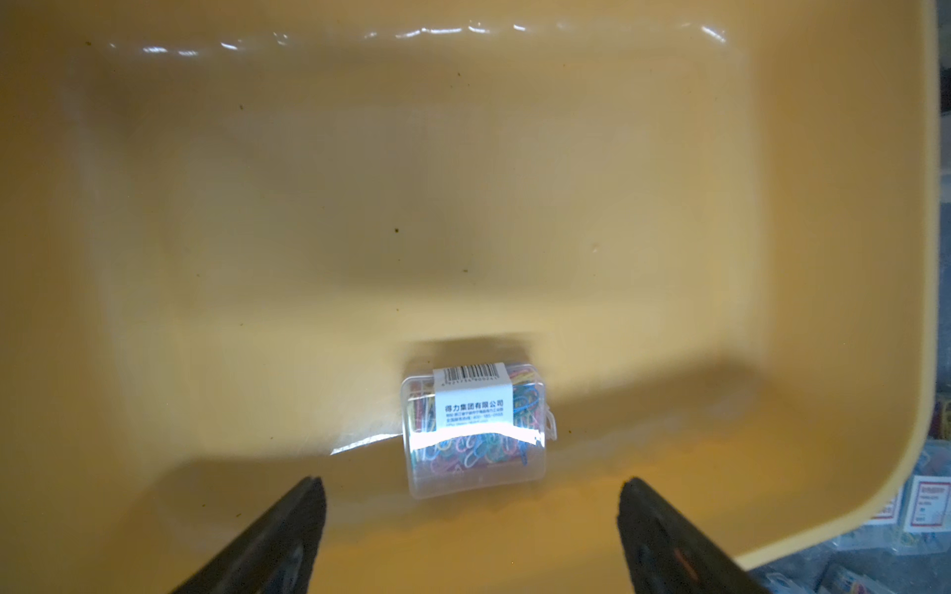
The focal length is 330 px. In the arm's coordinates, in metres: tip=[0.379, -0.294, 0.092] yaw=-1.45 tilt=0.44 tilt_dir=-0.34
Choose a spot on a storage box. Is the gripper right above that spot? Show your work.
Storage box: at (463, 154)
Going straight down, the gripper lands at: (448, 411)
Offset right in the image ≈ 0.012 m
Offset up in the image ≈ 0.112 m
Image right, in the arm's axes = (cos(yaw), sin(yaw)) = (cos(-1.45), sin(-1.45)) = (0.121, -0.993)
Image up, in the arm's axes = (-sin(yaw), cos(yaw)) = (0.993, 0.121)
Move = offset right × image right + offset up × image up = 0.012 × (0.121, -0.993) + 0.112 × (0.993, 0.121) = (0.113, 0.002) m
New position = tip + move = (0.379, -0.294) + (0.113, 0.002) = (0.492, -0.292) m
Length of the move = √(0.113² + 0.002²) = 0.113 m
Lined up (within 0.02 m)? 0.113 ≥ 0.02, so no
